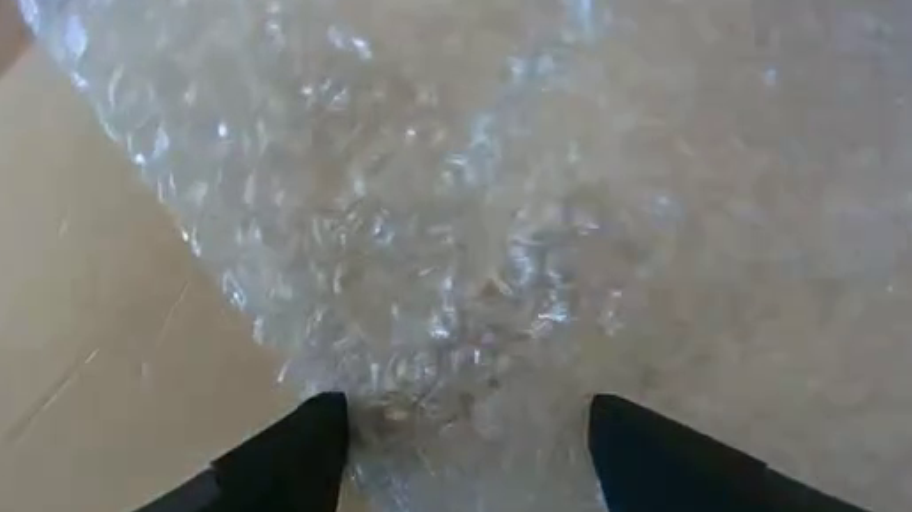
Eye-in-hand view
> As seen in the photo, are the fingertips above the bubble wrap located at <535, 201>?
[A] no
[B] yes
A
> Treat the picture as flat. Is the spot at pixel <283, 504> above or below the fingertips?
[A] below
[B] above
A
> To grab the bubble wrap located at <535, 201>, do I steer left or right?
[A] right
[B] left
A
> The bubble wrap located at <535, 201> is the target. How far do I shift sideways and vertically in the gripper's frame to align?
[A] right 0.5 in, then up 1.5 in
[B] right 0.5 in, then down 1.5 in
A
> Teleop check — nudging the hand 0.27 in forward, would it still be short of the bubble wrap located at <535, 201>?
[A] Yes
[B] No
A
